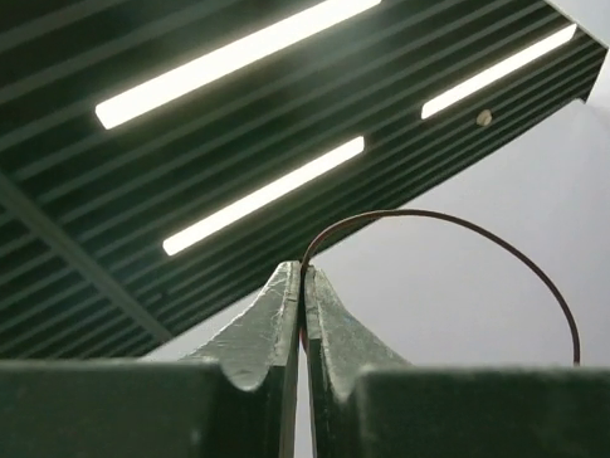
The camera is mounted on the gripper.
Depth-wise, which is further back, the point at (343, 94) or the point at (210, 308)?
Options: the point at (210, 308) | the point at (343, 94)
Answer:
the point at (210, 308)
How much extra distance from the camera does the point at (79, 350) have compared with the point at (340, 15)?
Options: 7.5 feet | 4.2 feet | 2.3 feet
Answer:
2.3 feet
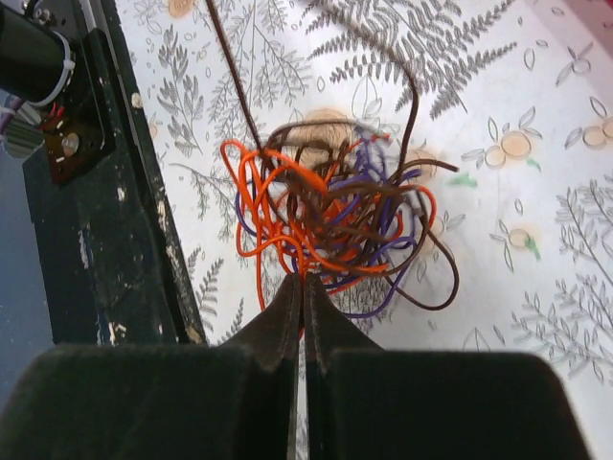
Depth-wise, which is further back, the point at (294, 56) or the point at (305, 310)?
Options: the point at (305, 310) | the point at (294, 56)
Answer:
the point at (294, 56)
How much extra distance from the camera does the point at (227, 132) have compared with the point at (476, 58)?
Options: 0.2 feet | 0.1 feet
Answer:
0.2 feet
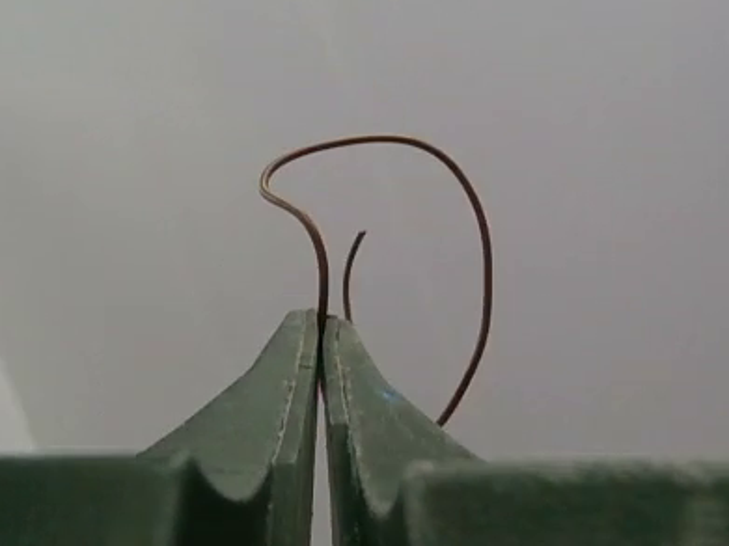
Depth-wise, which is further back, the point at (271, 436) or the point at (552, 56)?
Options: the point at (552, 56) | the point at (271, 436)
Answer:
the point at (552, 56)
